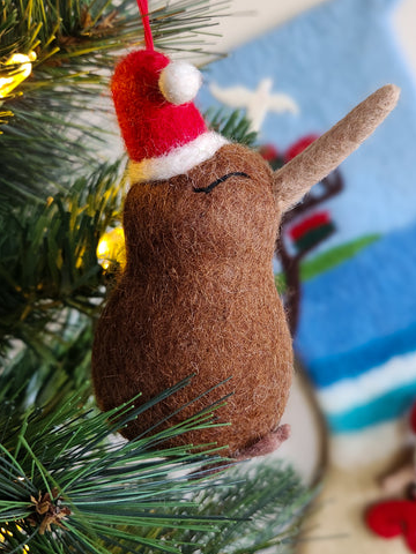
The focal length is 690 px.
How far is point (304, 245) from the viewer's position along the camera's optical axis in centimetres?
85

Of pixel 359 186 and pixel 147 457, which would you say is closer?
pixel 147 457

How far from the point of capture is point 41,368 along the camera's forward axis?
41cm

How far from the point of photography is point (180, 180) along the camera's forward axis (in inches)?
10.2

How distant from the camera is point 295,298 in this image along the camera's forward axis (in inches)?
33.1

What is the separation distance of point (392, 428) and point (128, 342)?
674 mm

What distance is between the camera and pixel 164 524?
231 millimetres

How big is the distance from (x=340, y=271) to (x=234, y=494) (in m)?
0.50

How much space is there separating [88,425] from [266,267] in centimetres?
9

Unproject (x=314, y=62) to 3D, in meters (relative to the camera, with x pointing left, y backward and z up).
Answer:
(-0.13, -0.86, 0.27)

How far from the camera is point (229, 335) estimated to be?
26 cm

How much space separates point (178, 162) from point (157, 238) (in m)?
0.03

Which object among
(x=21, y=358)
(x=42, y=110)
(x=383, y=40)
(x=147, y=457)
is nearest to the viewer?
(x=147, y=457)

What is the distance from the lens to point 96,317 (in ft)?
1.23

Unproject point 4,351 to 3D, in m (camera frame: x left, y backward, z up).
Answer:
(0.11, -0.38, -0.04)

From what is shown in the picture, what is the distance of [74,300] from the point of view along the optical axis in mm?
362

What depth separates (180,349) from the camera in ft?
0.83

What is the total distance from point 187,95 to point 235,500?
0.78ft

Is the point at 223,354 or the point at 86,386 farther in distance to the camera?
the point at 86,386

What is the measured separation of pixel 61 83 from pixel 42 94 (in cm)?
1

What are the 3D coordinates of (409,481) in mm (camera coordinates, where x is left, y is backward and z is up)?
(-240, -843, -244)

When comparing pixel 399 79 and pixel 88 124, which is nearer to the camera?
pixel 88 124

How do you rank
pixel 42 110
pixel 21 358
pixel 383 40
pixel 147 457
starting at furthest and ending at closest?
pixel 383 40
pixel 21 358
pixel 42 110
pixel 147 457
